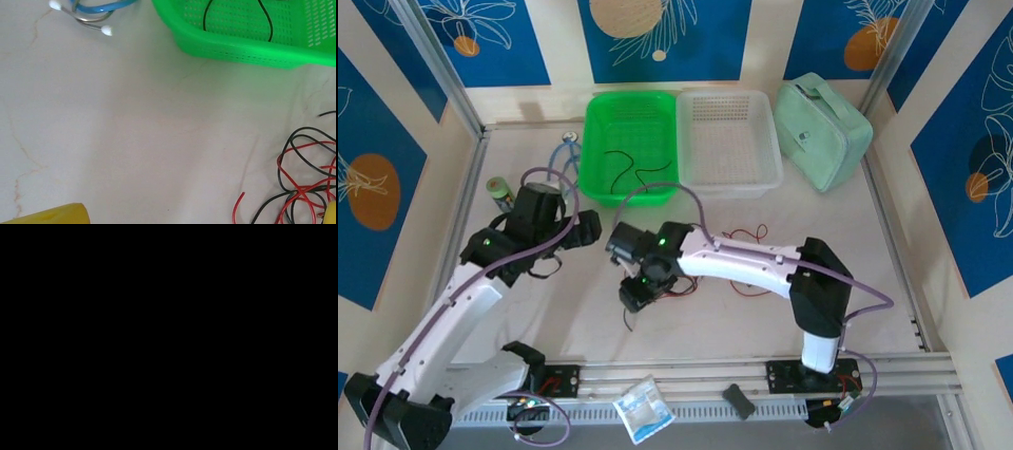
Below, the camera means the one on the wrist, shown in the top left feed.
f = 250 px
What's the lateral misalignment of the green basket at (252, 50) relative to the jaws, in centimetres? 4.9 cm to the right
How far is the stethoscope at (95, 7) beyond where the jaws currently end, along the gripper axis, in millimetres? 260 mm
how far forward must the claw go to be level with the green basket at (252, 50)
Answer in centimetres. 19.2 cm
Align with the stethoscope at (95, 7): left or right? Left
